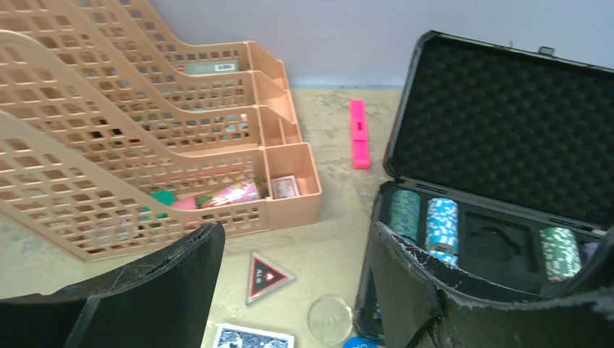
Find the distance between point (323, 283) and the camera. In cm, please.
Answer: Approximately 41.5 cm.
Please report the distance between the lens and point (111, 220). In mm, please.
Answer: Maybe 343 mm.
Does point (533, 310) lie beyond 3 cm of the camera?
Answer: yes
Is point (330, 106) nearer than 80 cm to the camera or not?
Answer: yes
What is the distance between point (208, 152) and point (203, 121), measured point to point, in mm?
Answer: Approximately 59 mm.
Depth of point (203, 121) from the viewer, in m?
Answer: It's about 0.475 m away.
